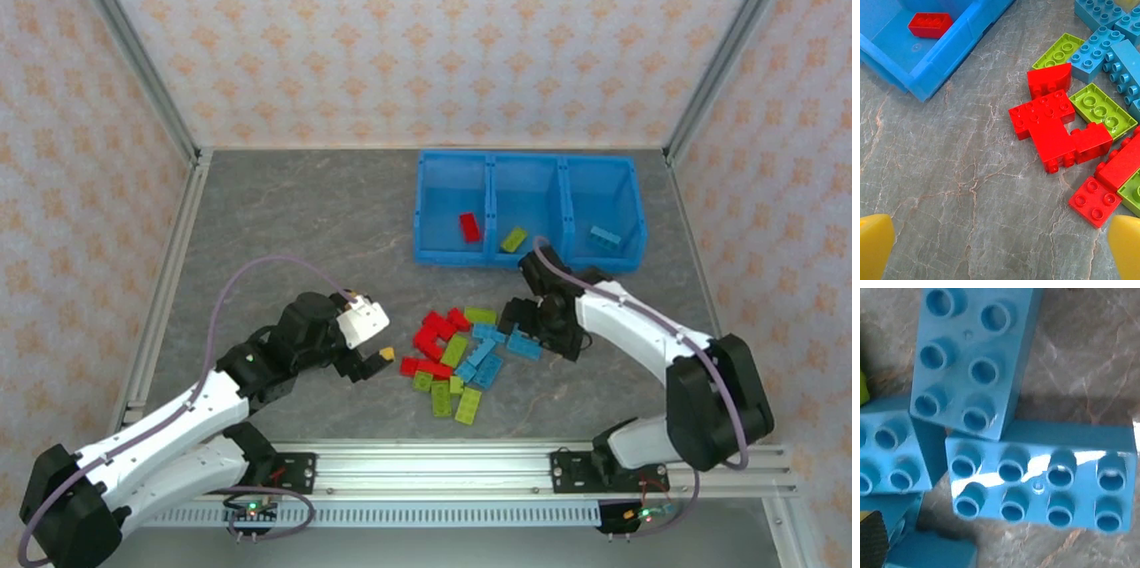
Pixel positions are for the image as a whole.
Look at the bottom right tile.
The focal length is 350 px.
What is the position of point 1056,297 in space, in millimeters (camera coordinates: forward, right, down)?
(108, 18, -42)

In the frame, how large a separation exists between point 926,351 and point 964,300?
0.019 m

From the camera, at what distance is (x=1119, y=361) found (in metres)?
0.111

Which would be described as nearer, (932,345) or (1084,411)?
(932,345)

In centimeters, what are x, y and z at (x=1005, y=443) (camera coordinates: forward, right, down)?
(11.5, 0.2, 0.5)

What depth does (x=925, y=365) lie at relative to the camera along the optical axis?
0.106 meters

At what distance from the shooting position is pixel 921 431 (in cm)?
12.6

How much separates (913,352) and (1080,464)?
0.073 meters

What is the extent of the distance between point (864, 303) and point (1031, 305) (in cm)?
6.6

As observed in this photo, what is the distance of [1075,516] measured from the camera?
117mm

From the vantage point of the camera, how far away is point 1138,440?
120mm

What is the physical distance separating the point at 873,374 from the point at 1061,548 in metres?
0.105

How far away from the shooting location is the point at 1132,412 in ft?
0.383

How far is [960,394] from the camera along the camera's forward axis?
11.1 cm

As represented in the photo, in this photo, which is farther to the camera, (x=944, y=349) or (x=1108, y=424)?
(x=1108, y=424)

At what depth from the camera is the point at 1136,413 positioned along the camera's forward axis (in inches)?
4.59
